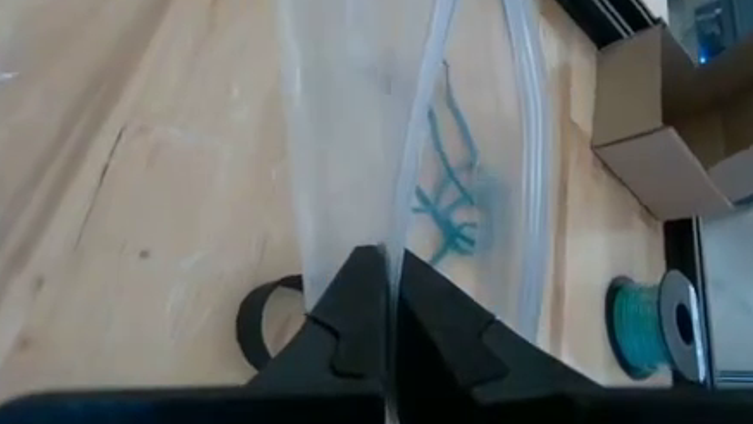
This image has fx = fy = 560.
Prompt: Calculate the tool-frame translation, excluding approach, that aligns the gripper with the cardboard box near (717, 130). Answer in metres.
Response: Right by 0.292 m; down by 0.061 m

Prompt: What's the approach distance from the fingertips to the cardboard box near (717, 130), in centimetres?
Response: 33.2 cm

